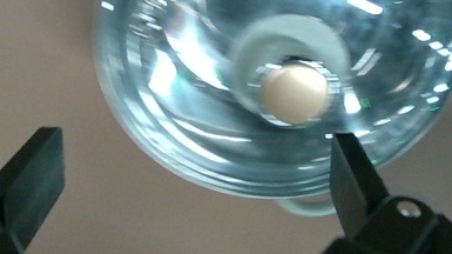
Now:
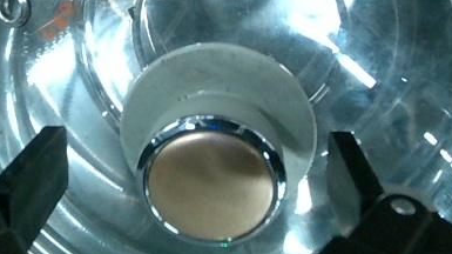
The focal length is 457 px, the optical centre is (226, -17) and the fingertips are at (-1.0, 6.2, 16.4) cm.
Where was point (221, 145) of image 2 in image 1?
[294, 72]
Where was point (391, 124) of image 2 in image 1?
[393, 35]
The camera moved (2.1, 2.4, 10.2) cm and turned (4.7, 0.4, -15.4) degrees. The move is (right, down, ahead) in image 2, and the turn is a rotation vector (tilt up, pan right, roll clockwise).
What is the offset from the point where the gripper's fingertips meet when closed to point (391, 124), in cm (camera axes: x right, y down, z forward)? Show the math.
Same point in image 1: (393, 35)
Lens distortion: small, but the point shifts too little to triangulate reliably
Estimated depth ≈ 20.4 cm
Right of the camera = (x - centre x) × depth / focal length = (391 - 226) × 20.4 / 457 = 7.4 cm
Down from the camera = (y - centre y) × depth / focal length = (124 - (-17)) × 20.4 / 457 = 6.3 cm
Offset = (right, down, depth) - fingertips = (7.4, 6.3, 20.4) - (-1.0, 6.2, 16.4) = (8.4, 0.1, 4.0) cm
Would closing now pinch that exact spot? no
